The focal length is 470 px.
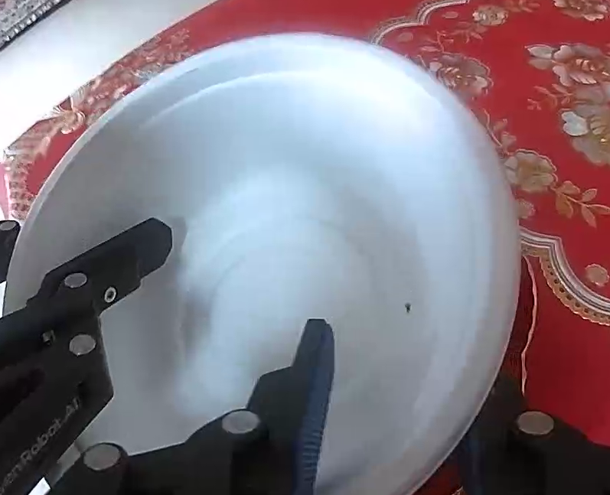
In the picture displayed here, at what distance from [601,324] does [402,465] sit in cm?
14.6

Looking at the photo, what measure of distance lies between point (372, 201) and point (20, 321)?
0.361ft

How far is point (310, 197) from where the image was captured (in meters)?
0.161

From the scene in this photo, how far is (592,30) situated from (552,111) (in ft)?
0.331

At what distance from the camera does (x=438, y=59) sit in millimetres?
285

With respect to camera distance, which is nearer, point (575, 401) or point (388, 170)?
point (388, 170)

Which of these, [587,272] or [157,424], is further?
[587,272]

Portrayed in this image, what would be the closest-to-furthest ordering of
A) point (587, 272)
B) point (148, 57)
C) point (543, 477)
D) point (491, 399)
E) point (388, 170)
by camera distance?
point (543, 477), point (491, 399), point (388, 170), point (587, 272), point (148, 57)

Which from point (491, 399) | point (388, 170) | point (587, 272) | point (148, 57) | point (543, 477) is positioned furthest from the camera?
point (148, 57)

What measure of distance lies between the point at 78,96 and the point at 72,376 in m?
0.360

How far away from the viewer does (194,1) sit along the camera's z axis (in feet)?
6.372

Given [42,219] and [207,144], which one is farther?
[207,144]

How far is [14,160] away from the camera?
1.172ft

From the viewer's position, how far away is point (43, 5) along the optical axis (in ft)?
7.863

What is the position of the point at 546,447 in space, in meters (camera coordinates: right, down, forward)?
(0.039, 0.035, 0.067)

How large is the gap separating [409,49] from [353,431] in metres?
0.257

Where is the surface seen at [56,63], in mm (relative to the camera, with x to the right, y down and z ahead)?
(-1300, -879, 2030)

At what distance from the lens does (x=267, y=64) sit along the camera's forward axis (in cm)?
14.7

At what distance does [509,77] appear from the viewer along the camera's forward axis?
261 millimetres

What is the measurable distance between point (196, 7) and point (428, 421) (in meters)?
2.194

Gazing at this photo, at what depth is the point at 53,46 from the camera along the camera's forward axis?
216.8cm

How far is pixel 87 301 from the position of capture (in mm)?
116

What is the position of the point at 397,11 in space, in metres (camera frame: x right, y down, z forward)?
(0.066, -0.180, 0.324)
